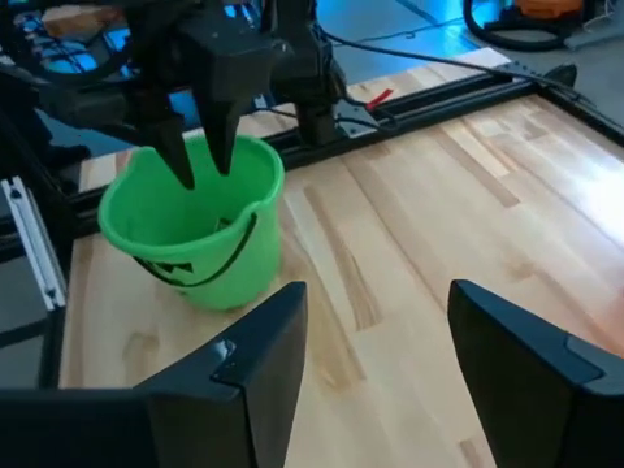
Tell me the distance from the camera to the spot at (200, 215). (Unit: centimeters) 48.4
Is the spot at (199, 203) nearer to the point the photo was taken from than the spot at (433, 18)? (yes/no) yes
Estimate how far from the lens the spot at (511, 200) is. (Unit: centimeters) 50.3
